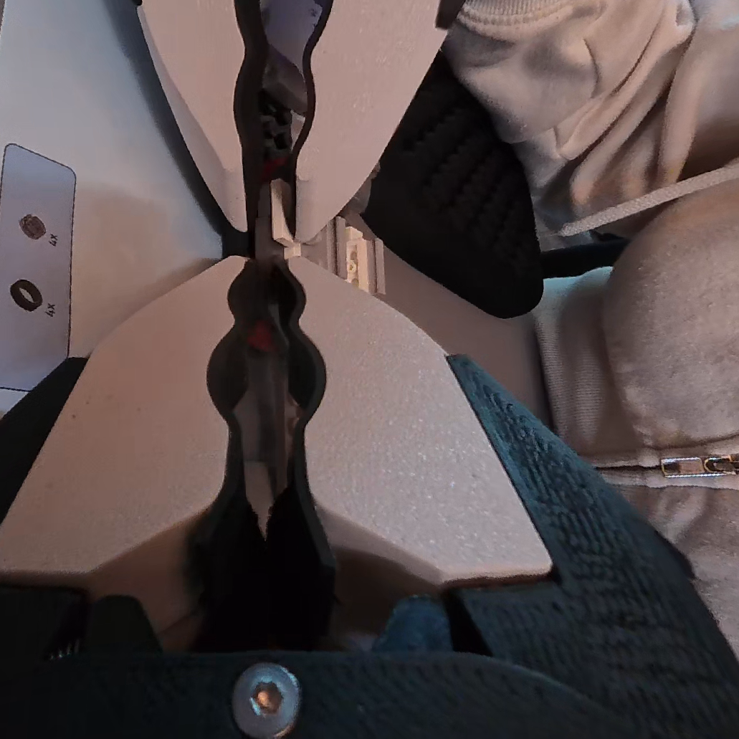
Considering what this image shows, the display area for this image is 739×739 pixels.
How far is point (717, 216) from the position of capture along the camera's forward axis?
272 mm

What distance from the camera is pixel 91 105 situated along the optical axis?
129 millimetres

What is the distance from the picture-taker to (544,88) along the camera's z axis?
11.16 inches

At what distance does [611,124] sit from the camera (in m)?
0.311

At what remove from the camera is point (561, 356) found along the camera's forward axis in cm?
35.7

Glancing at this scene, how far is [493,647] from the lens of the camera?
63mm

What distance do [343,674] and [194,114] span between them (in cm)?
10.8

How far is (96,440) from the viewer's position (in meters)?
0.076

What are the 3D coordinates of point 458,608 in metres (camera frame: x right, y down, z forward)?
(0.008, 0.024, 0.067)

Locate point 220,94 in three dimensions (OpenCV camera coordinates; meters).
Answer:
(-0.032, -0.059, 0.113)

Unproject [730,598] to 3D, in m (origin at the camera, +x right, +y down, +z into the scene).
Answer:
(0.126, 0.079, 0.248)

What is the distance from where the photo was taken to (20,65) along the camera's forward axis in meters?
0.114

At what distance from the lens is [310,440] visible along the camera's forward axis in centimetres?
8.1
